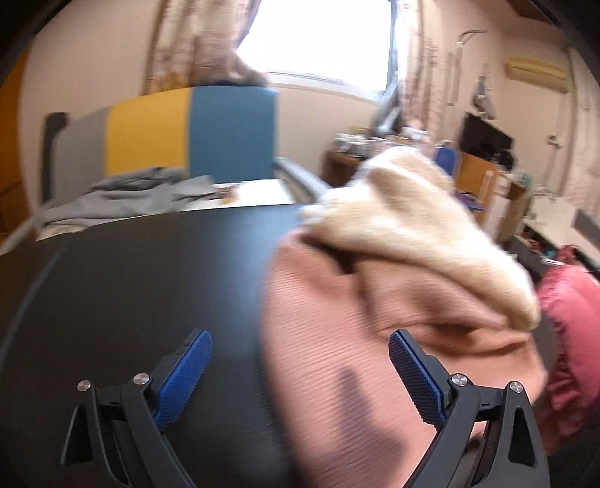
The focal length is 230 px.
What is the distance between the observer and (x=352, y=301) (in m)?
0.245

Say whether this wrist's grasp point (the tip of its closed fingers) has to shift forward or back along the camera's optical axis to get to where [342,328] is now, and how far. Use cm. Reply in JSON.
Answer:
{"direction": "forward", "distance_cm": 9.0}

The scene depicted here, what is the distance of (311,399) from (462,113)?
7.036 feet

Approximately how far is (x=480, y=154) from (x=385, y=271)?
212.2 centimetres

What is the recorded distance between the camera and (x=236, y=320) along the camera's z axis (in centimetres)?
24.8

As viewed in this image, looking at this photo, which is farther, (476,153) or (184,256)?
(476,153)

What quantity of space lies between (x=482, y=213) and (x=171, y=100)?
7.257ft

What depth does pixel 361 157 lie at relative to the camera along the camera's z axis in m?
1.124

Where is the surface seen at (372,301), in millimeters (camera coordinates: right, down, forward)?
(77, 41, 231)

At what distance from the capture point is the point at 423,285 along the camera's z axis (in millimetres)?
213

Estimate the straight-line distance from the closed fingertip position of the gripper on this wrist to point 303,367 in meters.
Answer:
0.076

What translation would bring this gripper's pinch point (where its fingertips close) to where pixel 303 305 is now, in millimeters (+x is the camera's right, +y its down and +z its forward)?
(3, 9, 114)

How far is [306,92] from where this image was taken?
1.040 meters

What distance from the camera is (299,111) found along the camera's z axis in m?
1.085

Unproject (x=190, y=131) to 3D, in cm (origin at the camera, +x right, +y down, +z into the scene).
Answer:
(-44.3, -53.3, 75.3)

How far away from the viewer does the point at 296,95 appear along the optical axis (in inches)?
40.71

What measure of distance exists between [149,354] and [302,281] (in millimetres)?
191

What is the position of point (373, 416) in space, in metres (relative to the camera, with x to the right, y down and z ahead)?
(0.059, 0.122, 0.146)

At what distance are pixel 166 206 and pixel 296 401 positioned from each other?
2.247 ft

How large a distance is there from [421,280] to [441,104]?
1.590 m

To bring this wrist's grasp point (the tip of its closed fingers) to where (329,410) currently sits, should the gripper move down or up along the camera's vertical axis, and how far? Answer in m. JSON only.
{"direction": "down", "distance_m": 0.077}

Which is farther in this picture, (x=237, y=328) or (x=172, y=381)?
(x=237, y=328)

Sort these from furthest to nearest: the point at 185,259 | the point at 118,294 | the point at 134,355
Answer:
1. the point at 185,259
2. the point at 118,294
3. the point at 134,355

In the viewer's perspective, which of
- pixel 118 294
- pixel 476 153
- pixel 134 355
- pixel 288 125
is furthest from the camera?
pixel 476 153

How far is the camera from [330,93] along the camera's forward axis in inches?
42.57

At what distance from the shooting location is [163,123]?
69.5cm

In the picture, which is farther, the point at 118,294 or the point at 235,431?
the point at 118,294
